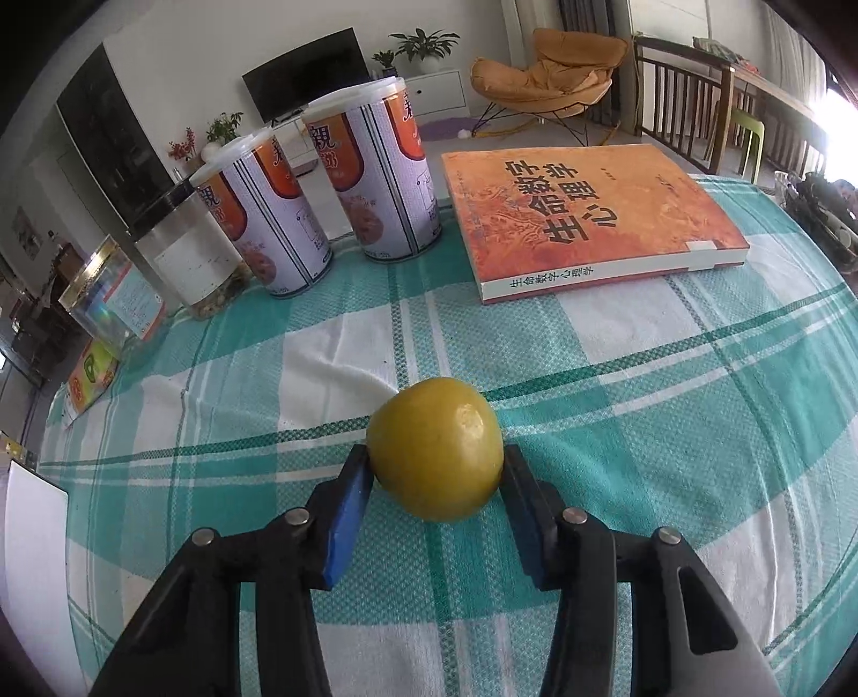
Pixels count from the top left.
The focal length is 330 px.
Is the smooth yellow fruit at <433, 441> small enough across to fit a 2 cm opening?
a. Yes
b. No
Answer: b
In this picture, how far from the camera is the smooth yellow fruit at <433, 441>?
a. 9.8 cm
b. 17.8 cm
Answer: a
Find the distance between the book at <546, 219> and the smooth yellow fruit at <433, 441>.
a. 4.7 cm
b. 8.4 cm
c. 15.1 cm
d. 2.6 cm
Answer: c
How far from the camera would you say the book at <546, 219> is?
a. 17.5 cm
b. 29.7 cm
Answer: a
